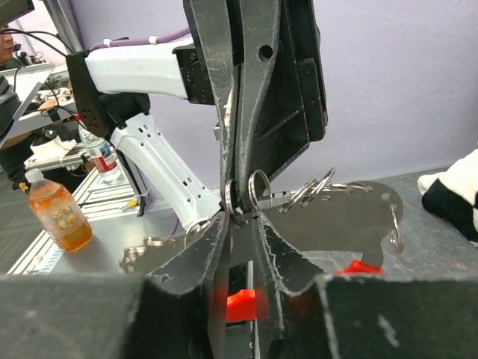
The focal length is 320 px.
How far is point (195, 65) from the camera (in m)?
0.310
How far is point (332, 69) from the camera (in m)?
0.697
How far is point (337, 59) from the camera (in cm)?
68.4
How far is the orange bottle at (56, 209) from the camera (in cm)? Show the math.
Physical size ≈ 20.6 cm
Edges: (30, 170), (81, 247)
Apparent size = √((81 − 30)² + (247 − 170)²) = 92 px
Depth = focal length × physical size ÷ apparent size = 320 × 20.6 ÷ 92 = 71.7 cm
